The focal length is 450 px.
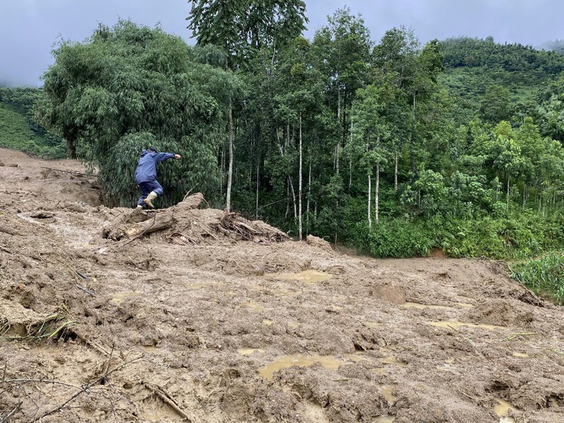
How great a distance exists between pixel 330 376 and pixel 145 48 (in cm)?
1497

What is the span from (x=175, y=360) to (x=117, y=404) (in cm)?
89

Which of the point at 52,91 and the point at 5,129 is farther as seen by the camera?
the point at 5,129

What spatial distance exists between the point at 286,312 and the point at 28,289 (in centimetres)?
250

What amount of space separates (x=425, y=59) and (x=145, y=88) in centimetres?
1071

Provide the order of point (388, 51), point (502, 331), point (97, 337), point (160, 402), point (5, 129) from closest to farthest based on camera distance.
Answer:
point (160, 402)
point (97, 337)
point (502, 331)
point (388, 51)
point (5, 129)

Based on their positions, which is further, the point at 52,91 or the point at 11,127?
the point at 11,127

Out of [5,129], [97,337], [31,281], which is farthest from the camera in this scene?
[5,129]

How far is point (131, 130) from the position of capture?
14.2 meters

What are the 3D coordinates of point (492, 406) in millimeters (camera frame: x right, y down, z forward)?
(1461, 1358, 3183)

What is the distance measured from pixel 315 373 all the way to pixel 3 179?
44.6ft

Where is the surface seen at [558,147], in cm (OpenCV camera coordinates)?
(1302, -302, 2167)

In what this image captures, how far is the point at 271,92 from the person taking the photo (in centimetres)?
1862

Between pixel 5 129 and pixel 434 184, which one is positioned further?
pixel 5 129

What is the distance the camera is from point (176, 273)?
6.26m

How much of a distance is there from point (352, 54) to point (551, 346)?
15.5 metres

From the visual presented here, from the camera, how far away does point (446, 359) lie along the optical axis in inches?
158

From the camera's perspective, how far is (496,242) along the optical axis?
16971 mm

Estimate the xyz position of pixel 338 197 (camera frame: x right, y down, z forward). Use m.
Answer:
(2.29, -0.56, 18.42)

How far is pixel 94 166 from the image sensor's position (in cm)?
1656

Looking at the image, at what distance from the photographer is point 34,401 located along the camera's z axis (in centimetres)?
229

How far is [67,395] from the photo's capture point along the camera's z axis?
2467 mm

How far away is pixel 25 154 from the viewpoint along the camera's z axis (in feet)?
85.3
